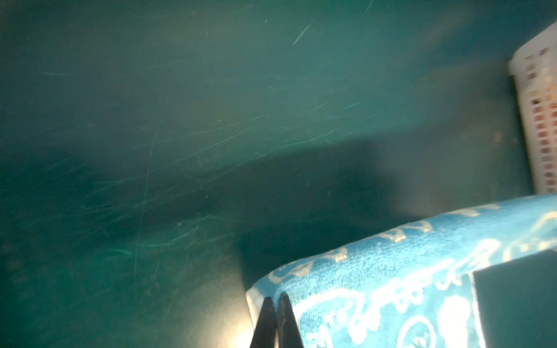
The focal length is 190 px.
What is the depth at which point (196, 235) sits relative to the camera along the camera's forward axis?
0.150 meters

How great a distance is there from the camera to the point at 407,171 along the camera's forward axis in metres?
0.213

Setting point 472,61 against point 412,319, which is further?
point 472,61

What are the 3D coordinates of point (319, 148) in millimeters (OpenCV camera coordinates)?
(41, -28, 181)

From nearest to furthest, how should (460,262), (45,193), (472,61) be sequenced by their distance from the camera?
(45,193)
(460,262)
(472,61)

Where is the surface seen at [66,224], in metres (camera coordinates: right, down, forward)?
(-0.137, 0.027, 0.127)

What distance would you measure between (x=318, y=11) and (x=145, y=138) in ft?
0.609

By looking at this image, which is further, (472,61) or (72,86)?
(472,61)

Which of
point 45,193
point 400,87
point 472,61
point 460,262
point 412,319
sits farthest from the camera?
point 472,61

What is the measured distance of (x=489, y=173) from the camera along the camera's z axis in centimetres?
25.4

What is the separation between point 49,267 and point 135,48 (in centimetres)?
14.8

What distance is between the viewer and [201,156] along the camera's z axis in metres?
0.152

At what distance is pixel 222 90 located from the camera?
157mm

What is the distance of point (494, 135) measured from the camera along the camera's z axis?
0.848 ft

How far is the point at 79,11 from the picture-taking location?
0.428 ft

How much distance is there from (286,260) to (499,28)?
1.315ft

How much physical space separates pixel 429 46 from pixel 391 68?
65 mm

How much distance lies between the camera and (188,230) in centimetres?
14.8

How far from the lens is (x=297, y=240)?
0.174 metres

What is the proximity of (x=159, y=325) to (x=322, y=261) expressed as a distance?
127 mm

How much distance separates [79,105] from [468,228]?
0.290 metres

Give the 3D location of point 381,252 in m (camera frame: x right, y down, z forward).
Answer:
(0.069, 0.044, 0.127)

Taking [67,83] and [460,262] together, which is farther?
[460,262]
